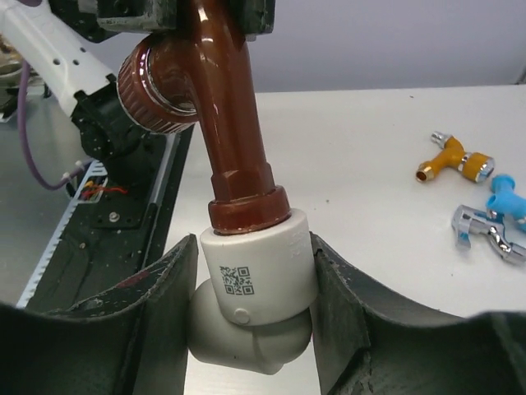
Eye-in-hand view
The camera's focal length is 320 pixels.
**Moving the red-brown faucet at (x=189, y=76) toward the white elbow fitting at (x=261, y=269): up or down, as seen in the picture?
A. down B. up**
A

**Is the white elbow fitting wider than 0.02 meters in width?
A. Yes B. No**
A

**With respect to the camera, is the white elbow fitting moved farther or closer when it's brought to the orange faucet at (x=475, y=166)?
A. closer B. farther**
B

**To get to the white elbow fitting, must the light blue faucet at (x=505, y=202) move right or left in the picture?
A. right B. left**
B

**Along the horizontal axis of the image, is the orange faucet at (x=475, y=166) left or right of the red-brown faucet at (x=189, y=76)?
A. left B. right**
B

**Quick one: is the light blue faucet at (x=505, y=202) farther from the lens than the red-brown faucet at (x=189, y=76), or closer?
A. farther B. closer**
A

**quick one: in the image, would the light blue faucet at (x=505, y=202) go down or up to get to the white elbow fitting?
A. up B. down**
B

